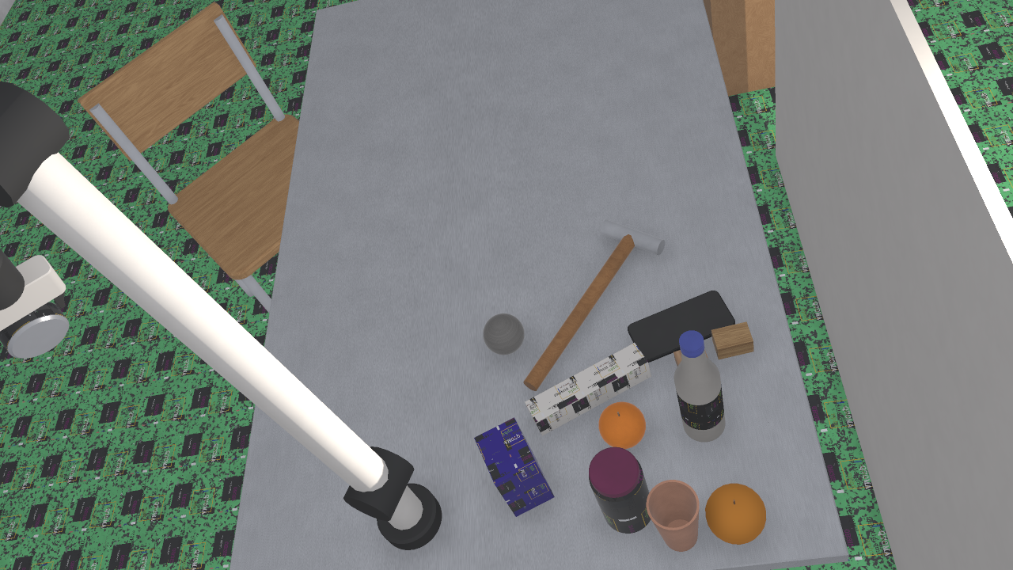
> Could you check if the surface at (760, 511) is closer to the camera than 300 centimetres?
yes
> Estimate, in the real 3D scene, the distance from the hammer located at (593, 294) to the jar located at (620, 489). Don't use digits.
forty centimetres
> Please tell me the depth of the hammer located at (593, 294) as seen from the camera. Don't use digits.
one hundred forty-two centimetres
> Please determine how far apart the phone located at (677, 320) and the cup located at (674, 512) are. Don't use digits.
thirty-two centimetres
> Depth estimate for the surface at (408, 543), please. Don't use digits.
one hundred twenty-five centimetres
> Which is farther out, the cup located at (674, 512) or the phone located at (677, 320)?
the phone
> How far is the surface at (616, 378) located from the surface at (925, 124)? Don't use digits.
fifty-four centimetres
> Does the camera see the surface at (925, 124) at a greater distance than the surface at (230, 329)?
yes
